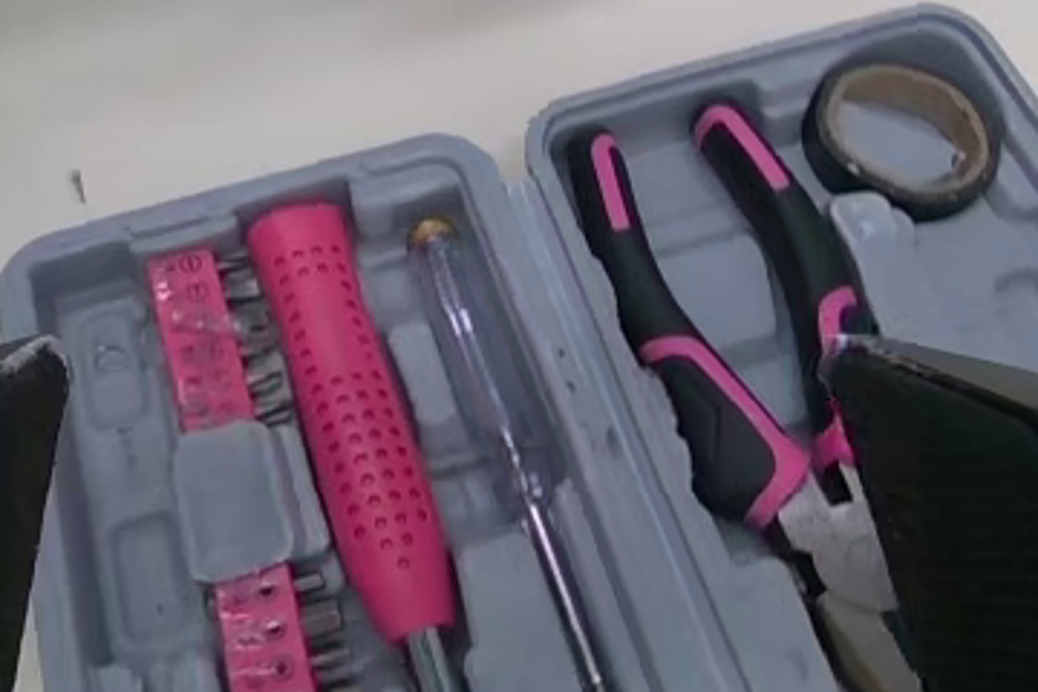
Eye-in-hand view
(1) Which one is closer to the lens, the tape roll at (898, 87) or the pliers at (788, 491), in this image?
Solution: the pliers
(2) Width of the tape roll at (898, 87) please. [cm]
Solution: 4.4 cm
(3) What distance is there between the tape roll at (898, 87) and the pliers at (788, 491)? [cm]
Solution: 11.3 cm
